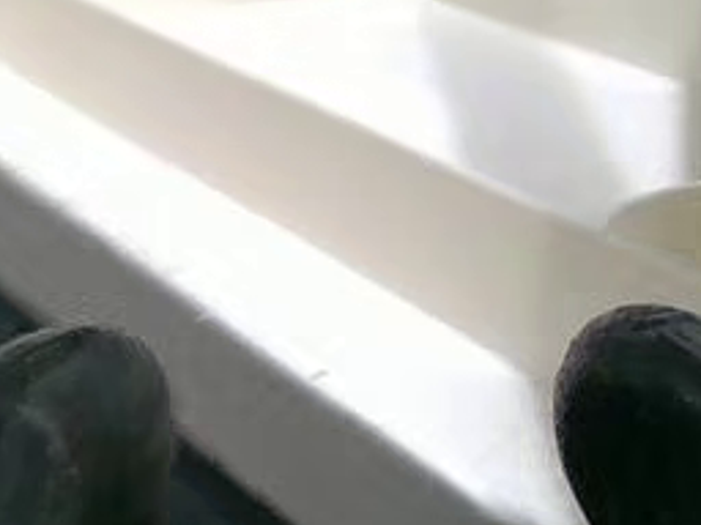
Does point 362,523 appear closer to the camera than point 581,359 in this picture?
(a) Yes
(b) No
(b) No
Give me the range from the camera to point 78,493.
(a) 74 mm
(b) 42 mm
(a) 74 mm
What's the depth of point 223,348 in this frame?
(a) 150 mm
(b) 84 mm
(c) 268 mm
(a) 150 mm
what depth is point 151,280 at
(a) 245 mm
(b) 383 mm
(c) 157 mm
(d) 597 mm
(c) 157 mm
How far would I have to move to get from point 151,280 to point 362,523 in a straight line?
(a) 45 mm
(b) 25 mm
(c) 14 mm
(a) 45 mm
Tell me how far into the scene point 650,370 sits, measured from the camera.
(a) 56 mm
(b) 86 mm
(b) 86 mm
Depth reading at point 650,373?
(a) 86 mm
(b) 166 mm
(a) 86 mm
